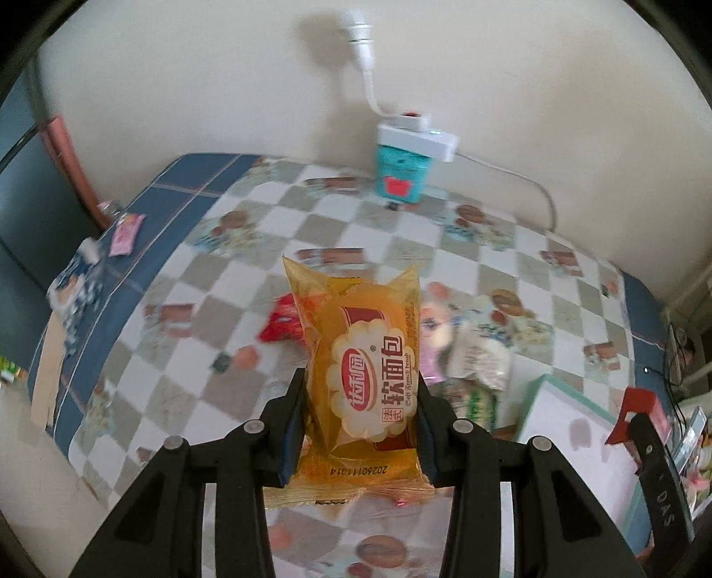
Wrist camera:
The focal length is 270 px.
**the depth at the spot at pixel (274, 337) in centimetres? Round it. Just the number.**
29

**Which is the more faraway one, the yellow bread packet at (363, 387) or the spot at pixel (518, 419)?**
spot at pixel (518, 419)

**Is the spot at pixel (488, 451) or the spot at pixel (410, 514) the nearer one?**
spot at pixel (488, 451)

